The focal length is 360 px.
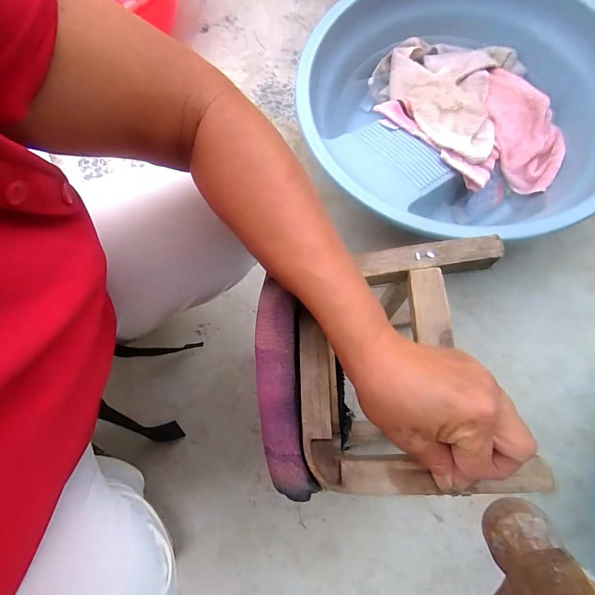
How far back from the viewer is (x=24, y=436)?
0.667 ft

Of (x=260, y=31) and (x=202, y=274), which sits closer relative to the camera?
(x=202, y=274)

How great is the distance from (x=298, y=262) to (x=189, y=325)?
1.425ft

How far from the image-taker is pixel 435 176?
0.54 meters

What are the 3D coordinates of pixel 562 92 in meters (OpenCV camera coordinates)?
(0.469, -0.362, 0.634)

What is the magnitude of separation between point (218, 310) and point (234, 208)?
402 millimetres

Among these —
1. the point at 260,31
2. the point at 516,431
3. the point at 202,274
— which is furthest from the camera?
the point at 260,31

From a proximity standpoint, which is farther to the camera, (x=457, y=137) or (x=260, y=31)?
(x=260, y=31)

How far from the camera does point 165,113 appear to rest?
0.706 ft

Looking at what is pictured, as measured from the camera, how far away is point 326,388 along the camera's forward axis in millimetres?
273

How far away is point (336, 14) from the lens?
22.66 inches

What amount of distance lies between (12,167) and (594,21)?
83.5 cm

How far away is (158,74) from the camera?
204 millimetres

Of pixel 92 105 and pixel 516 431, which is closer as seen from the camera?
pixel 92 105

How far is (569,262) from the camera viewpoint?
2.009 ft

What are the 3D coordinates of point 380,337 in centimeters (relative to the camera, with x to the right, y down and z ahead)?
(5.2, 2.5, 22.4)

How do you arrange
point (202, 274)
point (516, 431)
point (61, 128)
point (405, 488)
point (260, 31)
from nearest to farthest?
point (61, 128), point (516, 431), point (405, 488), point (202, 274), point (260, 31)

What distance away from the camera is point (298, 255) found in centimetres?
23.1

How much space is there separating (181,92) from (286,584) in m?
0.59

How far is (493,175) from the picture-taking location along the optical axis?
0.61 meters

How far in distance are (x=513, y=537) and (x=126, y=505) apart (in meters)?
0.28

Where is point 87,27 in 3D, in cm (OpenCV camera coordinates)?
(-10.3, -13.2, 17.5)

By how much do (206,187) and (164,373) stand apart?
441mm
